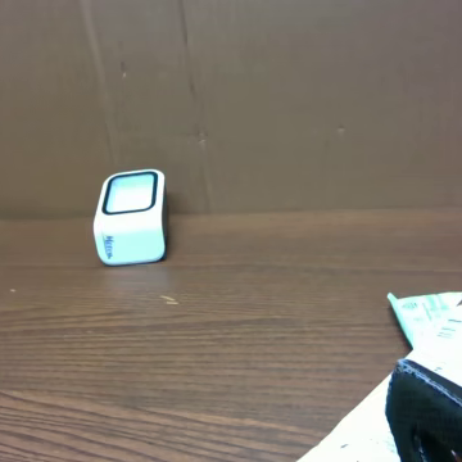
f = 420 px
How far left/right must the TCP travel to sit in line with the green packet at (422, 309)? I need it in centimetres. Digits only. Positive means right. 20.3
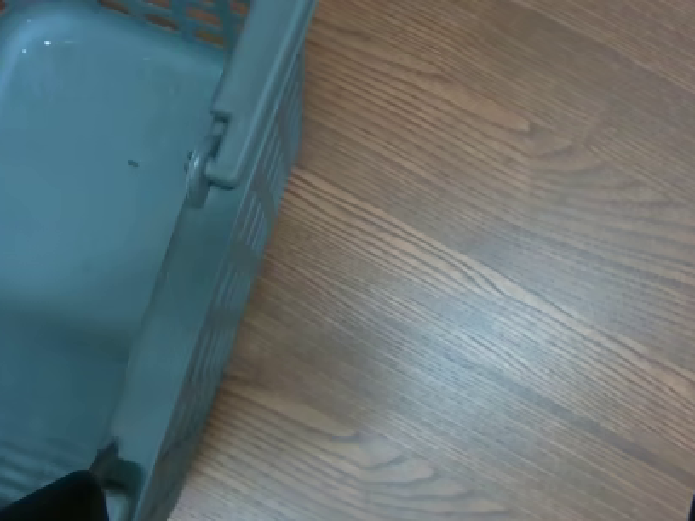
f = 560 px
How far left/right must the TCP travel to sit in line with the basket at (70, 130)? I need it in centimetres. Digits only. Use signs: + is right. -24.0
